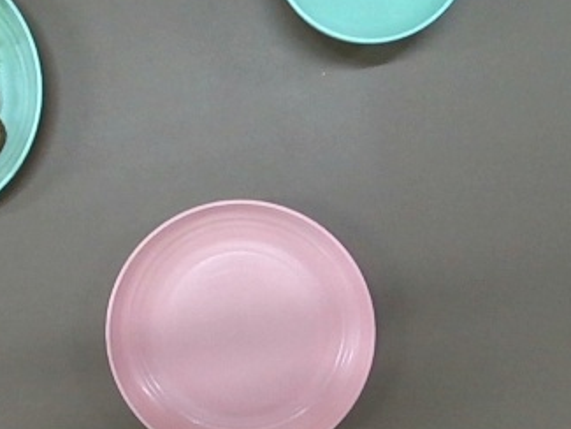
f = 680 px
1. What's the distance from my viewpoint to the spot at (x=563, y=290)?
~529 millimetres
2. please estimate depth for the spot at (x=151, y=250)
~496 millimetres
3. What depth does the camera see the pink plate located at (x=241, y=333) at?
~515 millimetres
4. Straight-line distance, the spot at (x=413, y=280) to the pink plate located at (x=241, y=333)?
~136 millimetres
5. Does the spot at (x=506, y=407) lie beyond 1200 millimetres of the camera? Write 1 for yes and 0 for no.
0
6. What's the as-the-crow-flies distance from the spot at (x=151, y=250) to the spot at (x=350, y=324)?
~156 millimetres
